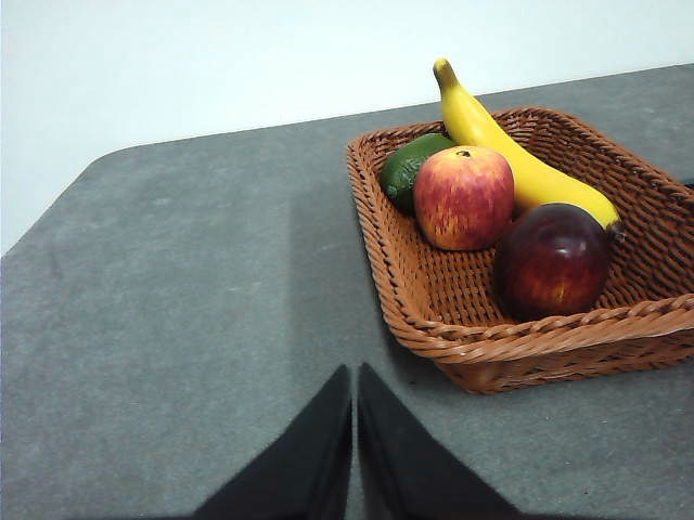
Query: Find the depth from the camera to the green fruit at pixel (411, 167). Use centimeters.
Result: 38.3 cm
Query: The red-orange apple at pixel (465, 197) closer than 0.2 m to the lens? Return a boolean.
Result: false
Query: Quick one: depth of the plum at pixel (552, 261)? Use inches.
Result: 10.3 in
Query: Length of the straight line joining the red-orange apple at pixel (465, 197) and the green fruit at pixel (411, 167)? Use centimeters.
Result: 7.5 cm
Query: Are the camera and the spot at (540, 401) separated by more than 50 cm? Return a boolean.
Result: false
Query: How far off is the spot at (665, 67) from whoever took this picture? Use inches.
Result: 29.0 in
